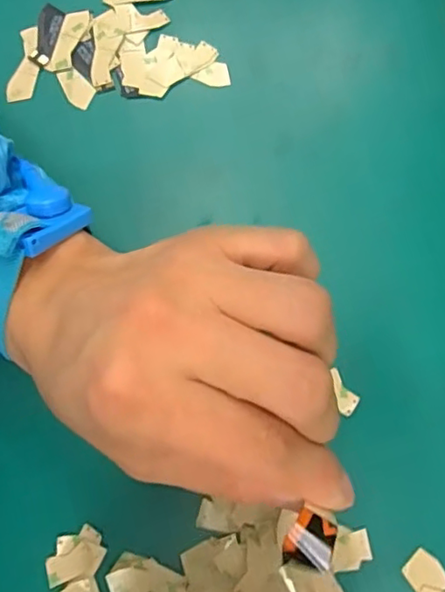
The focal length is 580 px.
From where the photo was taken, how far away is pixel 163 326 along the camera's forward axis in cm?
16.1

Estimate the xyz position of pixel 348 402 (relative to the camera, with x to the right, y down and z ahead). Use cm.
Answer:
(5.7, 4.5, 26.8)

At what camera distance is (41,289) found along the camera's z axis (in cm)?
20.8

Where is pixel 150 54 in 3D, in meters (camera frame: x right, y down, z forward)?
(-0.038, -0.131, 0.292)

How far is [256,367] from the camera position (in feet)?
0.52

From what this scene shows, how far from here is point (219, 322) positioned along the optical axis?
0.540ft

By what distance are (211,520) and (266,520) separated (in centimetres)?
2.4

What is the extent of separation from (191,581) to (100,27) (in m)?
0.27

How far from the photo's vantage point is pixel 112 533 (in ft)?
0.88

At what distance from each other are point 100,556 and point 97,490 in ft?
0.08

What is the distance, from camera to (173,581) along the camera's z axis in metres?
0.27

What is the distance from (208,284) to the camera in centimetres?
17.1

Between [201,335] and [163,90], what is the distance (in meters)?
0.18

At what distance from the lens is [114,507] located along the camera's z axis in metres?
0.27

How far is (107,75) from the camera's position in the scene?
29.3 centimetres

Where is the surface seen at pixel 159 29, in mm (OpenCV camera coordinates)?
(-34, -147, 295)
